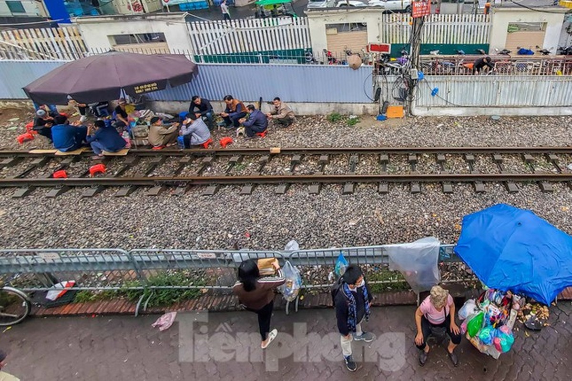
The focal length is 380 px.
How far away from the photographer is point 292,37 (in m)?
13.9

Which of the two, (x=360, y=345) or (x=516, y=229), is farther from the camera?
(x=360, y=345)

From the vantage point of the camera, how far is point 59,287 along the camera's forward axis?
5.86 m

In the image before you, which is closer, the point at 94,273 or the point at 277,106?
the point at 94,273

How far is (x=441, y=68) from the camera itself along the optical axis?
11.5m

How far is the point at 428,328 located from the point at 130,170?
25.5ft

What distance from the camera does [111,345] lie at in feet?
17.2

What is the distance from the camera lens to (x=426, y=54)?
47.7 feet

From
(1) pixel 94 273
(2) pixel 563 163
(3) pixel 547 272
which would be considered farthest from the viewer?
(2) pixel 563 163

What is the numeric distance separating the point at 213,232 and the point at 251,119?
396 cm

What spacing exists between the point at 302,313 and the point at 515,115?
8.49 m

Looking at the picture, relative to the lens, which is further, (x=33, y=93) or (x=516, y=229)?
(x=33, y=93)

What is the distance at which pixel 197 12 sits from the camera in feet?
86.1

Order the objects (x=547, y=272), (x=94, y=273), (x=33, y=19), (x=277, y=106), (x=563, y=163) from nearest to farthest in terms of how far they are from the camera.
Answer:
1. (x=547, y=272)
2. (x=94, y=273)
3. (x=563, y=163)
4. (x=277, y=106)
5. (x=33, y=19)

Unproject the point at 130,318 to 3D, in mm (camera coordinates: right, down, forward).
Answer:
(-2280, 1882, 5574)

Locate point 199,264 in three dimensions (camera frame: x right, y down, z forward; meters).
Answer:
(-1.22, 1.04, 5.34)

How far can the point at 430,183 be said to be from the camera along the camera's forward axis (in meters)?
7.93

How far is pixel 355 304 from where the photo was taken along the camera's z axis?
4.22m

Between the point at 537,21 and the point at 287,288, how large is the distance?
13941 millimetres

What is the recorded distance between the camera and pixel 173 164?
9539 mm

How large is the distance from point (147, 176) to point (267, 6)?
1605 centimetres

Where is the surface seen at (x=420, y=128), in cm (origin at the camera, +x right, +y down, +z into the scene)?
(355, -165, 1006)

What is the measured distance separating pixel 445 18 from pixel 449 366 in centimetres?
1330
